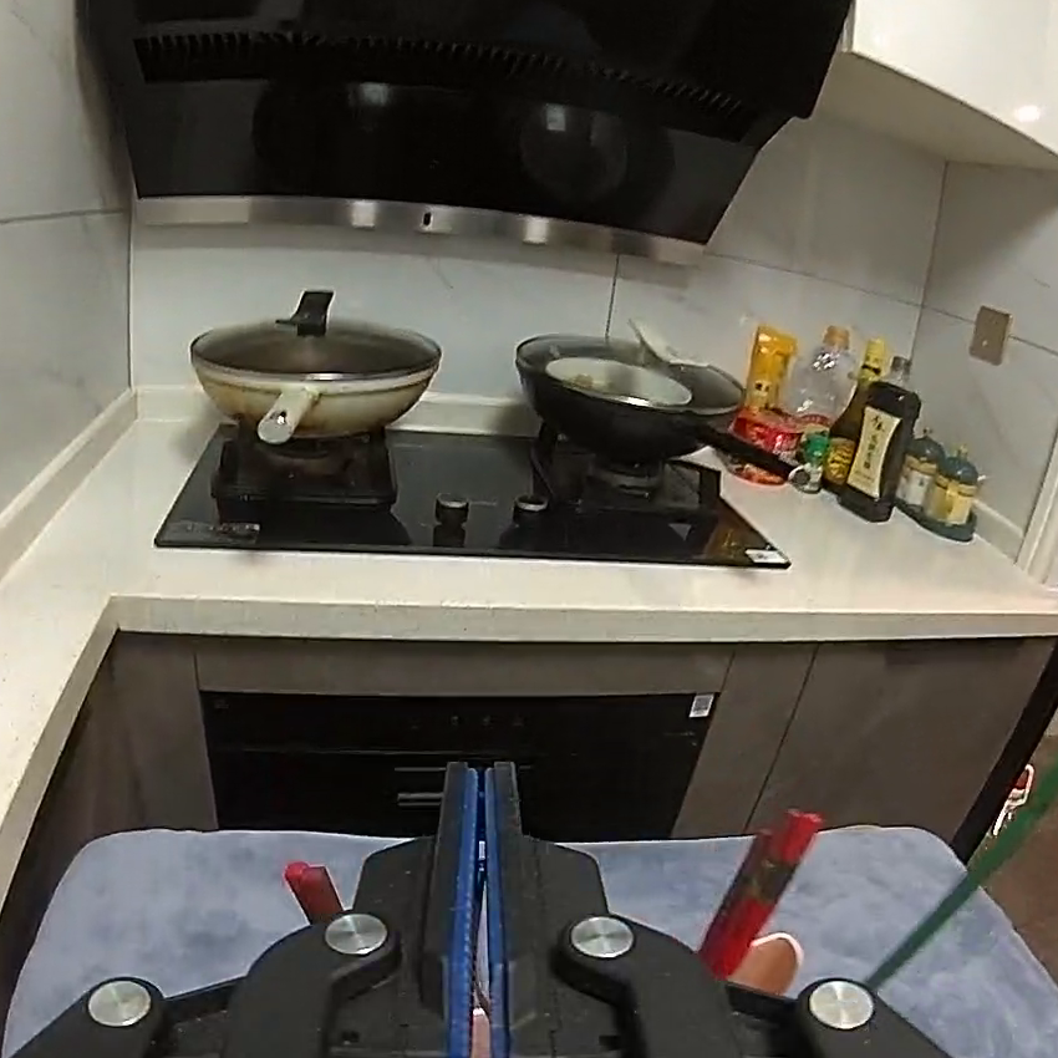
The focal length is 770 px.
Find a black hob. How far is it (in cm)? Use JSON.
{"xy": [379, 492], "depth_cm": 94.5}
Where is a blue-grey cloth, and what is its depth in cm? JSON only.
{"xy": [151, 914], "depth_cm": 44.2}
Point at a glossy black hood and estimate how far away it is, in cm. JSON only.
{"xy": [406, 36], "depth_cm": 71.9}
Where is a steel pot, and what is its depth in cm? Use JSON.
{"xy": [303, 374], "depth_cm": 82.6}
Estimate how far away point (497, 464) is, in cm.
109.8
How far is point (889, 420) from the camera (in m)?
1.051
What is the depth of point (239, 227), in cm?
105.8
